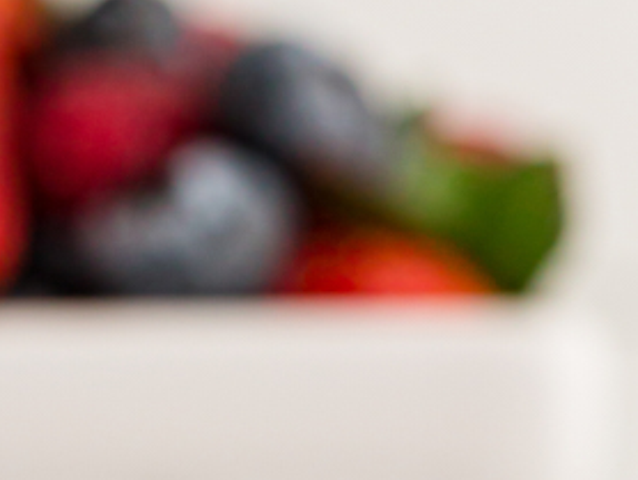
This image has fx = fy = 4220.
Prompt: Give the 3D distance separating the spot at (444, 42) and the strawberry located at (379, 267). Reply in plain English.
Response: Approximately 4.3 inches.

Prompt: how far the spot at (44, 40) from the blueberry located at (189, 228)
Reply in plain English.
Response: Estimated: 0.9 inches.

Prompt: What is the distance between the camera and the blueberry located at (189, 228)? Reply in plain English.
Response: 14.5 inches from the camera.

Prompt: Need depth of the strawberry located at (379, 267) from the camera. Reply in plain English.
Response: Depth: 15.0 inches.

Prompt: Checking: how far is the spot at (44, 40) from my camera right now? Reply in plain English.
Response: Close to 14.8 inches.

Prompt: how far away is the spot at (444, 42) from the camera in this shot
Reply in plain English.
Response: It's about 19.0 inches away.

